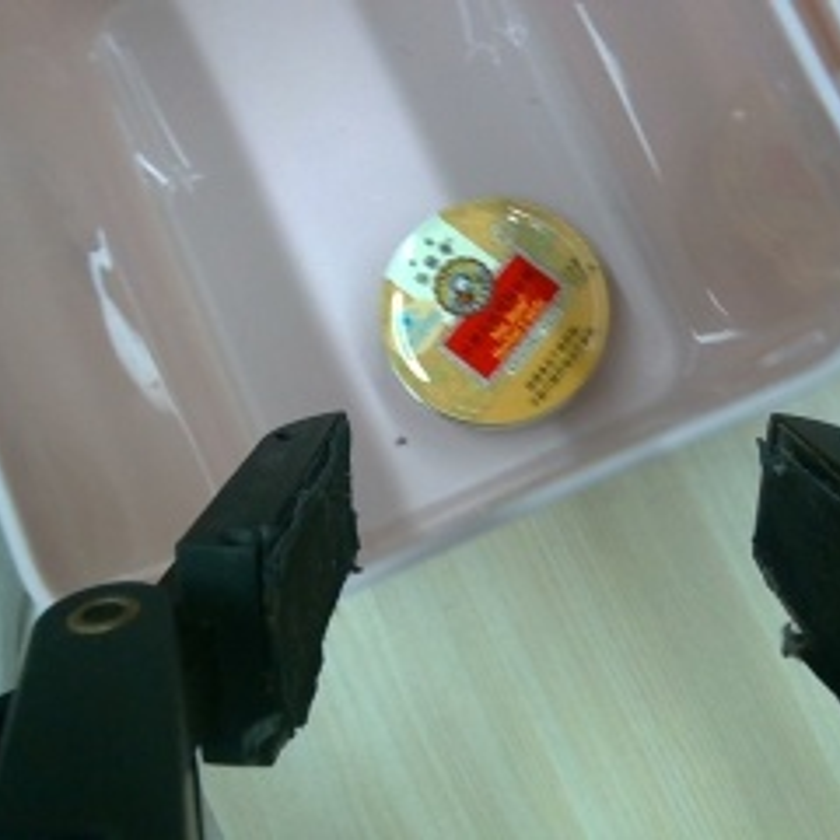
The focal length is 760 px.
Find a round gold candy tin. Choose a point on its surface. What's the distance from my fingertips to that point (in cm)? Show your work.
Where the fingertips would meet: pixel (548, 463), depth ~ 11.2 cm
Round gold candy tin: pixel (498, 288), depth ~ 23.1 cm
Forward = object depth - fingertip depth = 23.1 - 11.2 = 11.9 cm
Right of the fingertips ~ -0.6 cm
Down from the fingertips ~ -4.6 cm
Distance = sqrt(forward**2 + right**2 + down**2) = sqrt(11.9**2 + (-0.6)**2 + (-4.6)**2) = 12.8 cm
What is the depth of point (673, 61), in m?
0.254
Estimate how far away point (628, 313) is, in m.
0.252
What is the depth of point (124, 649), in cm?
6.2
